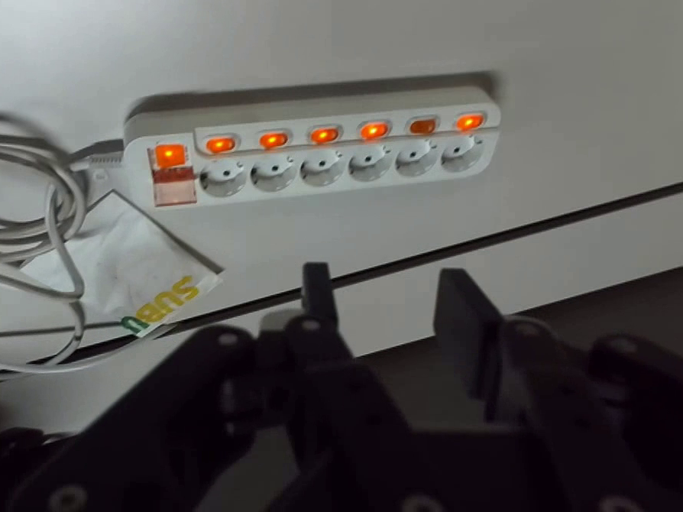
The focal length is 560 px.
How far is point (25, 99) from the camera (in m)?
0.42
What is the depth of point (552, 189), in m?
0.61
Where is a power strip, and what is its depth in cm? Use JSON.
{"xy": [312, 150], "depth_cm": 45.7}
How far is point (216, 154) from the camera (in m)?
0.45
